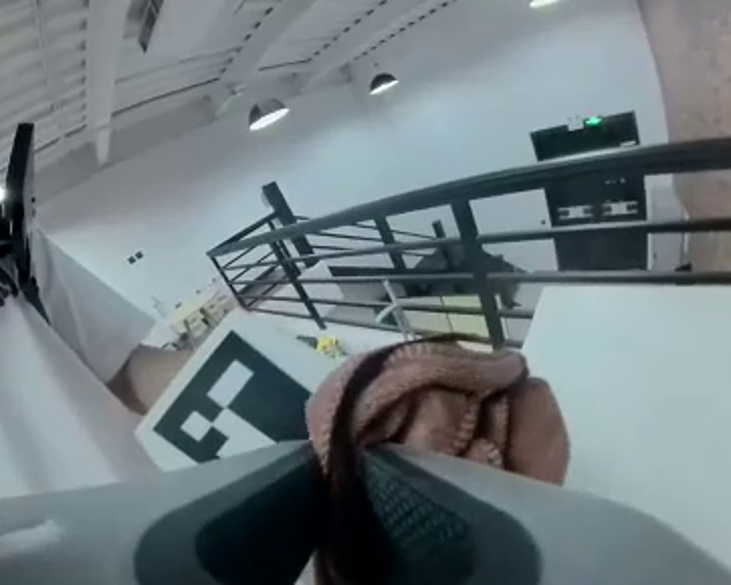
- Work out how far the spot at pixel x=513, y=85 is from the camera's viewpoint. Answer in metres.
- 4.26 m
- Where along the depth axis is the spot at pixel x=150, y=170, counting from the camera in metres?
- 3.37 m
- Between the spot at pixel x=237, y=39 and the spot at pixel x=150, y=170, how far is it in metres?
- 2.02 m
